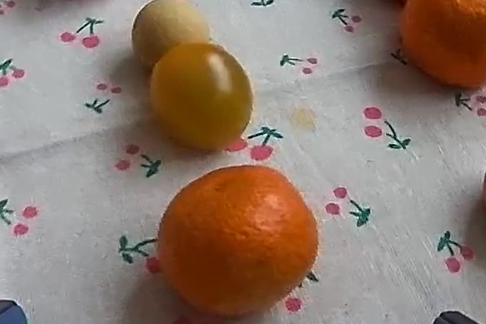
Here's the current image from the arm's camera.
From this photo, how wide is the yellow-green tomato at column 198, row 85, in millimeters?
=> 29mm.
